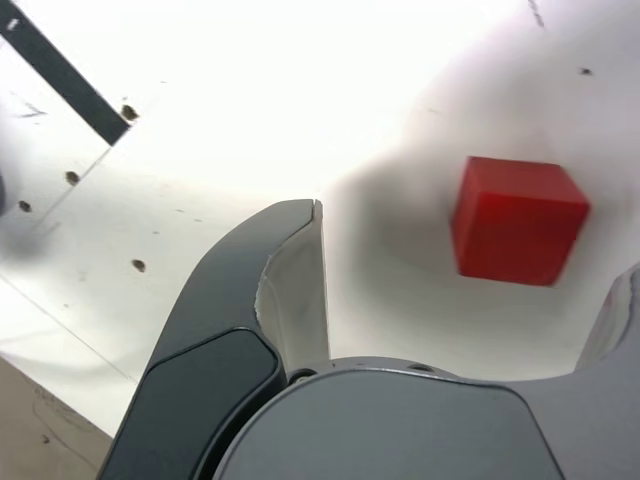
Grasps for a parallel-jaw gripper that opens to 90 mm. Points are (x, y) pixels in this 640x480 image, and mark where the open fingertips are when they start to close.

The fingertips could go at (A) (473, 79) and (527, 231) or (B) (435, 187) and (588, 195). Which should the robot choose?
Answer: B

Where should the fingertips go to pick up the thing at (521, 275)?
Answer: [[406, 221], [609, 211]]

